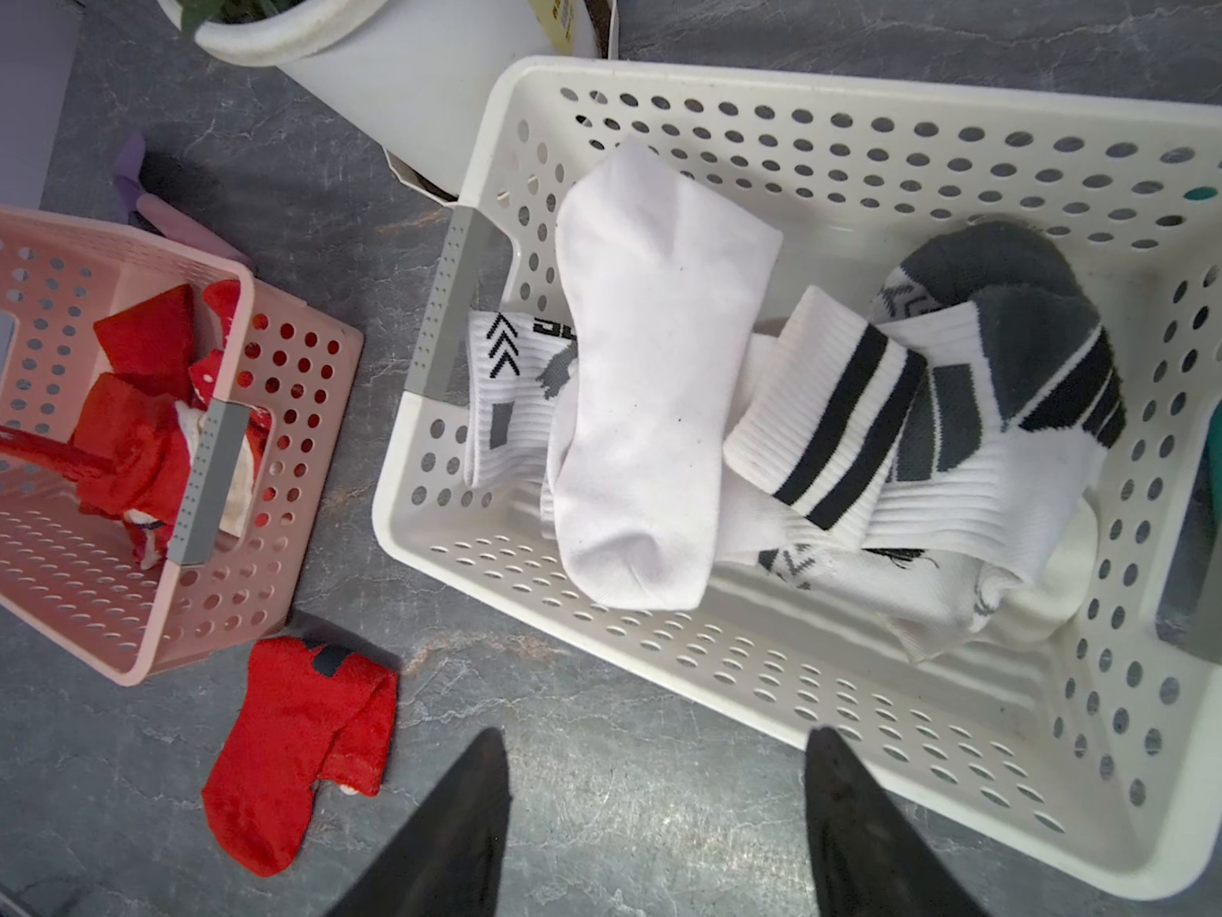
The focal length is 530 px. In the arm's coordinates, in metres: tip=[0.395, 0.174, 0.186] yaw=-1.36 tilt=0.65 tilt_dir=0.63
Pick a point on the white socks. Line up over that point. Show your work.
White socks: at (654, 369)
Where the gripper would land: (755, 623)
Gap right in the image ≈ -0.031 m
Gap up in the image ≈ 0.099 m
Image right, in the arm's axes = (cos(yaw), sin(yaw)) = (cos(-1.36), sin(-1.36)) = (0.209, -0.978)
Image up, in the arm's axes = (-sin(yaw), cos(yaw)) = (0.978, 0.209)
Move = gap right * image right + gap up * image up = -0.031 * (0.209, -0.978) + 0.099 * (0.978, 0.209) = (0.090, 0.051) m
Target = tip + move = (0.395, 0.174) + (0.090, 0.051) = (0.485, 0.225) m
Distance to move = sqrt(0.090^2 + 0.051^2) = 0.103 m
Lined up to begin with (within 0.02 m)? 0.103 >= 0.02, so no
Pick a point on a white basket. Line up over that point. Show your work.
White basket: at (874, 86)
Where the gripper would land: (755, 623)
Gap right in the image ≈ 0.051 m
Gap up in the image ≈ 0.180 m
Image right, in the arm's axes = (cos(yaw), sin(yaw)) = (cos(-1.36), sin(-1.36)) = (0.209, -0.978)
Image up, in the arm's axes = (-sin(yaw), cos(yaw)) = (0.978, 0.209)
Move = gap right * image right + gap up * image up = 0.051 * (0.209, -0.978) + 0.180 * (0.978, 0.209) = (0.187, -0.012) m
Target = tip + move = (0.395, 0.174) + (0.187, -0.012) = (0.582, 0.162) m
Distance to move = sqrt(0.187^2 + (-0.012)^2) = 0.187 m
Lined up to begin with (within 0.02 m)? 0.187 >= 0.02, so no
